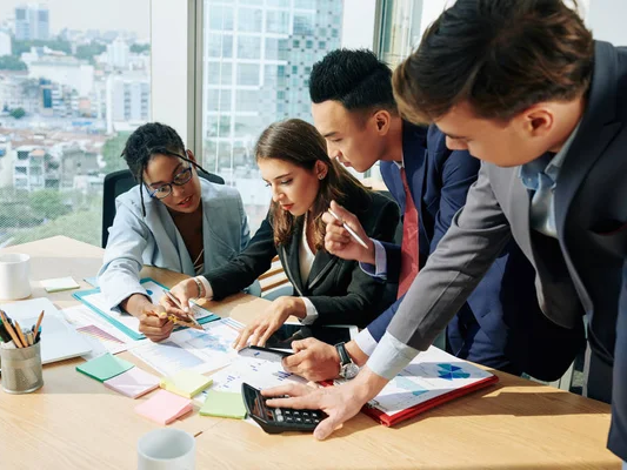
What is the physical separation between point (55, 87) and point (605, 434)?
2624 mm

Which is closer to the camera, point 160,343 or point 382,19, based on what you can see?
point 160,343

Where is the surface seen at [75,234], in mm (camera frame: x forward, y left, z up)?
(2864, 1196, 3)

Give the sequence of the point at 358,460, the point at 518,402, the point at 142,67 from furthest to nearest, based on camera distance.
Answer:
the point at 142,67 → the point at 518,402 → the point at 358,460

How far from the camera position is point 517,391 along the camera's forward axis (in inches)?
48.9

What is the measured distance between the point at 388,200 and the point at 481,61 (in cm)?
114

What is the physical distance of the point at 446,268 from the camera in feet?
3.79

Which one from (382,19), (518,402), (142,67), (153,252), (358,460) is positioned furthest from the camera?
(382,19)

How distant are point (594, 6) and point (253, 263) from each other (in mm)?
2020

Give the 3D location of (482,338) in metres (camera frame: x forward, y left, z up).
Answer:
(1.47, -0.43, -0.27)

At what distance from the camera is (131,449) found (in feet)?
3.23

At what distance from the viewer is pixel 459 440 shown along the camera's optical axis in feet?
3.47

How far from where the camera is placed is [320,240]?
1.83 m

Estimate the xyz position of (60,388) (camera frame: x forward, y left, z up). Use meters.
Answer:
(1.18, 0.53, -0.32)

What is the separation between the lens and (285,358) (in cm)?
125

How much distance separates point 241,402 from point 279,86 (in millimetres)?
2646

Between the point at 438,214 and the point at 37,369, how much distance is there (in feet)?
3.25

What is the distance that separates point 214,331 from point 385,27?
2978 mm

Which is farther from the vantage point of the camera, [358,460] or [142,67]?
[142,67]

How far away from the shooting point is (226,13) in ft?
10.2

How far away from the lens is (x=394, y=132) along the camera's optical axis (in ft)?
5.14

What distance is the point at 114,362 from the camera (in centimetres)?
128

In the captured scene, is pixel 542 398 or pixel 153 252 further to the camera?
pixel 153 252
